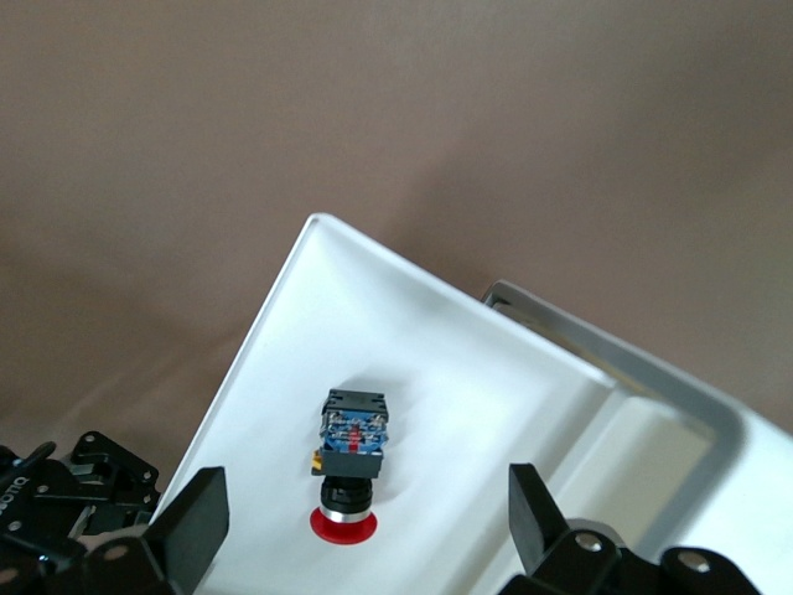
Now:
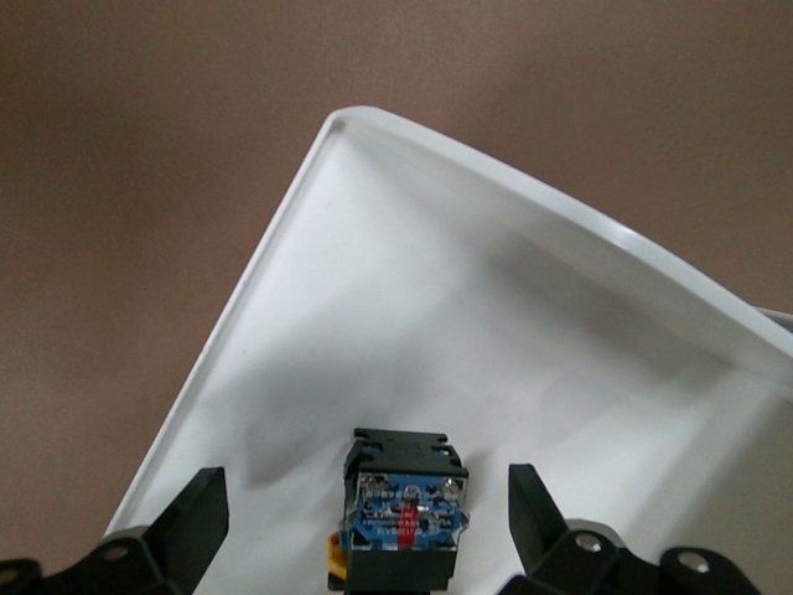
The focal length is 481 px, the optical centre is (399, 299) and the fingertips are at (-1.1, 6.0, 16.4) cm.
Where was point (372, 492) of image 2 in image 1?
[333, 420]
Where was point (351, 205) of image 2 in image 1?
[323, 267]
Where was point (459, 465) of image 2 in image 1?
[384, 408]
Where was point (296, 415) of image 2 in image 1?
[297, 382]
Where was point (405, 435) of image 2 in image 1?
[358, 393]
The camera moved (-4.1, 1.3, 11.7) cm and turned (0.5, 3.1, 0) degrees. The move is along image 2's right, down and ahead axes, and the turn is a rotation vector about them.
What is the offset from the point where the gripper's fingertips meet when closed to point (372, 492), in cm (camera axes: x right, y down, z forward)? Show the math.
In image 1: (333, 420)
Lens distortion: small
Without the rotation = (333, 420) rotated by (-0.5, -3.1, 0) degrees = (306, 426)
Parallax in x = 306 - 372 = -66 px
Pixels from centre = 306 - 399 = -93 px
Depth = (focal length · move right - pixels from centre · move ahead) / parallax = (481 · (-4.1) - (-93) · 11.7) / (-66) = (-1972.1 - (-1088.1)) / (-66) = -884 / (-66) = 13.4 cm
Right of the camera = (x - centre x) · depth / focal length = (372 - 399) · 13.4 / 481 = -0.8 cm
Down from the camera = (y - centre y) · depth / focal length = (492 - 299) · 13.4 / 481 = 5.4 cm
From the fingertips = (right, down, depth) - fingertips = (-0.8, 5.4, 13.4) - (-1.1, 6.0, 16.4) = (0.3, -0.6, -3.0) cm
Is that point where the fingertips would close? maybe
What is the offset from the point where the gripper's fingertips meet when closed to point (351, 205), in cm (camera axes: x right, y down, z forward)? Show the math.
In image 1: (323, 267)
Lens distortion: small
Without the rotation = (323, 267) rotated by (-0.5, -3.1, 0) degrees = (296, 271)
Parallax in y = 271 - 205 = 66 px
Pixels from centre = 271 - 299 = -28 px
Depth = (focal length · move down - pixels from centre · move ahead) / parallax = (481 · 1.3 - (-28) · 11.7) / 66 = (625.3 - (-327.6)) / 66 = 952.9 / 66 = 14.4 cm
Right of the camera = (x - centre x) · depth / focal length = (351 - 399) · 14.4 / 481 = -1.4 cm
Down from the camera = (y - centre y) · depth / focal length = (205 - 299) · 14.4 / 481 = -2.8 cm
From the fingertips = (right, down, depth) - fingertips = (-1.4, -2.8, 14.4) - (-1.1, 6.0, 16.4) = (-0.3, -8.8, -2.0) cm
Is that point where the fingertips would close? no
